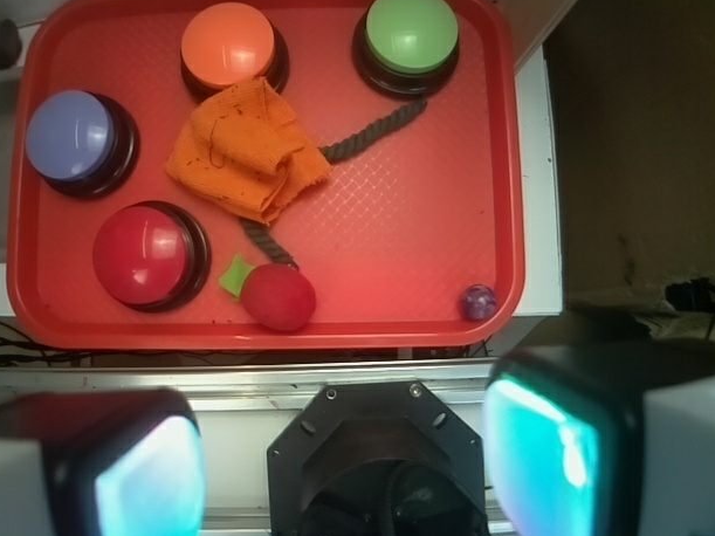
If I drew a straight line from the red tray at (433, 200) to the orange button at (228, 45), how long would it be, in centimetres?
20 cm.
Depth-wise, which is further back, the crumpled orange knit cloth at (247, 153) or point (478, 122)?
Point (478, 122).
I'm wondering how far point (321, 218) is from the crumpled orange knit cloth at (247, 153). Give it in centimetres.
8 cm.
Kindly provide the distance between point (63, 383) and point (478, 122). Give it in centimetres.
40 cm.
how far away is the red tray at (433, 200) from the camera in this shot
Give it in centimetres.
31 cm.
What depth does the camera see point (207, 108) at, in centimetres?
26 cm.
Tell me the distance from the camera to the orange button at (228, 45). Give it in centimetres.
28 cm.
